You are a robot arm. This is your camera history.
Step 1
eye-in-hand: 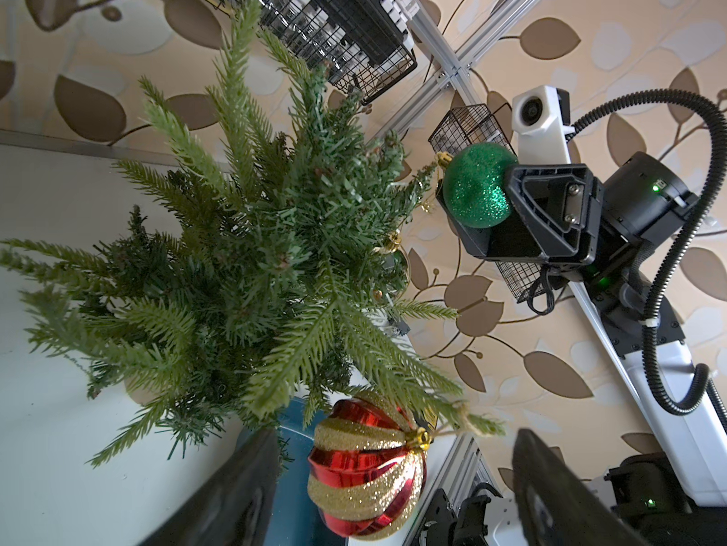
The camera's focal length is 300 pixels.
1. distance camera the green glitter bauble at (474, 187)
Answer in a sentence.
Judging by eye, the green glitter bauble at (474, 187) is 22.6 cm from the camera.
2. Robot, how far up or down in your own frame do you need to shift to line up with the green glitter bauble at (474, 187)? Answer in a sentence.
For the arm to point straight at the green glitter bauble at (474, 187), its up/down shift in the gripper's own frame is 3.8 cm up.
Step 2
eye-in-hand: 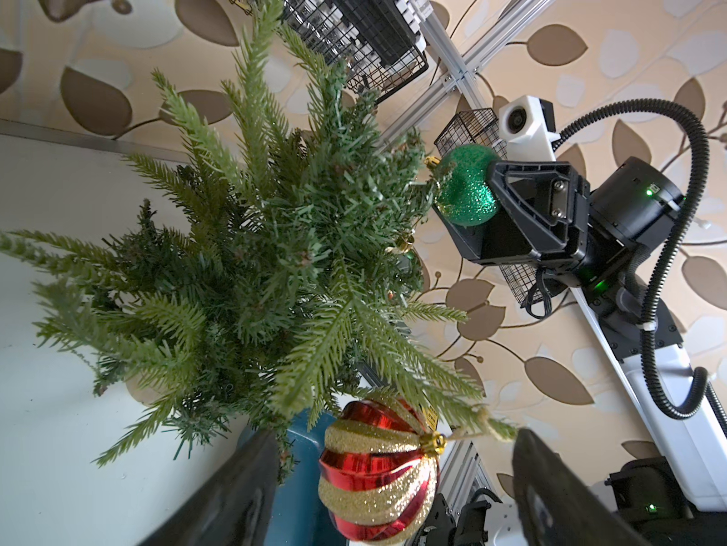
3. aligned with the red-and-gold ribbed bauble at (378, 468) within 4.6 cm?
No
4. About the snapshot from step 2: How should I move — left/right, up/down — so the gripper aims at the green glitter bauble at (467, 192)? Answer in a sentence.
Lining the jaws up with the green glitter bauble at (467, 192) requires a translation of 5.6 cm right and 3.3 cm up.
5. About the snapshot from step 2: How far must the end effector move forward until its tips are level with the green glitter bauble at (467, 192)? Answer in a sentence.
Along the gripper's pointing direction, the green glitter bauble at (467, 192) lies ahead of the fingertips by 17.6 cm.
